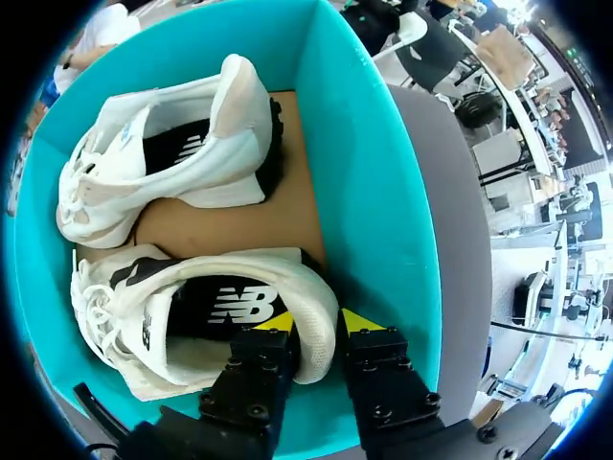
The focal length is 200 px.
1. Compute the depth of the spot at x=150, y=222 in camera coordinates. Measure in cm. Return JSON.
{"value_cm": 15.8}
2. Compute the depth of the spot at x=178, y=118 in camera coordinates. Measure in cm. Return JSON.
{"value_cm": 12.0}
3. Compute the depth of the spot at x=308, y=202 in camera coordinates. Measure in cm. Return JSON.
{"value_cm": 19.8}
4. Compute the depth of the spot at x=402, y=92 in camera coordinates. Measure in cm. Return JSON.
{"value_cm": 25.8}
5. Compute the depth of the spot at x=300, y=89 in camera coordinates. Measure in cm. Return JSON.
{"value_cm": 18.0}
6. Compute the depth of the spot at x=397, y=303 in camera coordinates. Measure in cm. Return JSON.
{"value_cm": 9.4}
